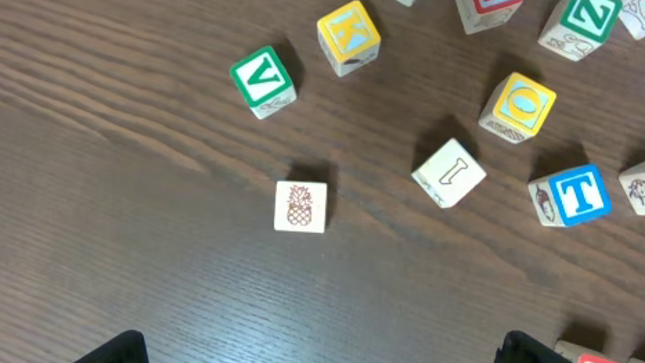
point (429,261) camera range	29 cm
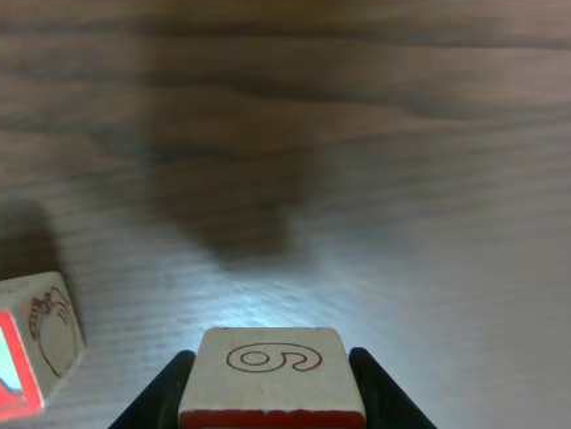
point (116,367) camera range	14 cm
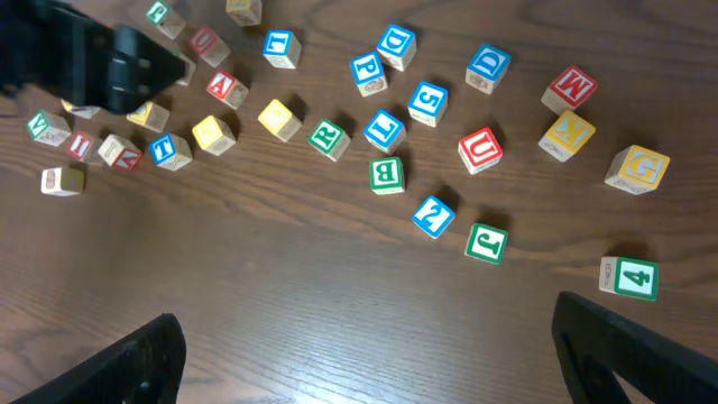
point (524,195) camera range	35 cm
